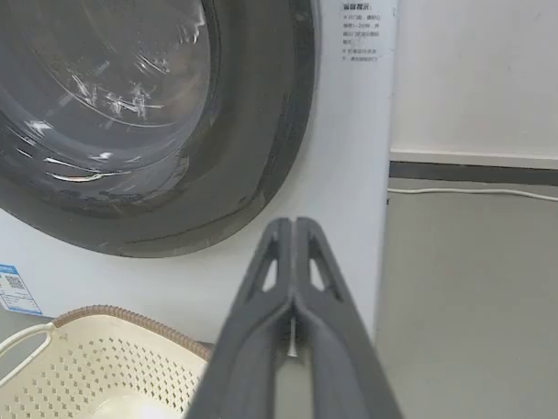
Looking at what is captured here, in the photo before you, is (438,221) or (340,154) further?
(438,221)

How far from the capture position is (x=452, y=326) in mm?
698

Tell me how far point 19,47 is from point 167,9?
196 mm

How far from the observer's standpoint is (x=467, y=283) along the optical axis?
76.5cm

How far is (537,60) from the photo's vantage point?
824mm

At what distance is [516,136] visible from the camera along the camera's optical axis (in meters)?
0.91

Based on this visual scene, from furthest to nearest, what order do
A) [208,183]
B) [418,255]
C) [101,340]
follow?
[418,255], [101,340], [208,183]

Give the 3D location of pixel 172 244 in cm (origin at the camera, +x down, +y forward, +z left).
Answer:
(3.8, 48.5, 11.4)

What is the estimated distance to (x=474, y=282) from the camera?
76.7 cm

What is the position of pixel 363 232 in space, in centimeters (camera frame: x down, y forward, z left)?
(2.4, 47.7, -9.0)

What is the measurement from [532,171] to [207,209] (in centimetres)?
78.7

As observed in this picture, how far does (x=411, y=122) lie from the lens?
0.96 meters

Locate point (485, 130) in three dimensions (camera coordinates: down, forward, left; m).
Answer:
(-0.164, 0.923, -0.428)

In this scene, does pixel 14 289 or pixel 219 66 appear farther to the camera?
pixel 14 289

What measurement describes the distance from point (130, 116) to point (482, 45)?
2.198 ft

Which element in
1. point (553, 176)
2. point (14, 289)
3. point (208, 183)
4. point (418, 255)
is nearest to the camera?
point (208, 183)

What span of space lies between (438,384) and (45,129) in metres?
0.61

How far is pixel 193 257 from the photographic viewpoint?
565 mm

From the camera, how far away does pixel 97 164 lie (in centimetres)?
52.6

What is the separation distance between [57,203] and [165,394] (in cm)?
28.7

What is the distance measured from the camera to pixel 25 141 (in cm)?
51.5

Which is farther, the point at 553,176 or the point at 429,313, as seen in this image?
the point at 553,176

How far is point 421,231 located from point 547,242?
0.23 metres
